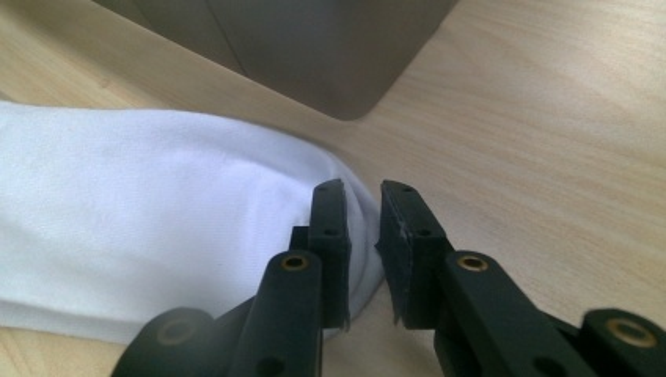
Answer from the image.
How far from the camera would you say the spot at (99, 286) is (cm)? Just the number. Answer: 9.6
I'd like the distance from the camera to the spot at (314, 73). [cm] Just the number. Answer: 11.3
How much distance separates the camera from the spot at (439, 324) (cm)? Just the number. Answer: 7.4
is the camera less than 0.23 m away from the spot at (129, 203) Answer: yes
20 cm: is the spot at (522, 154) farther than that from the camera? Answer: no
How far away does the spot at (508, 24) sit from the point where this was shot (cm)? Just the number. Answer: 15.0
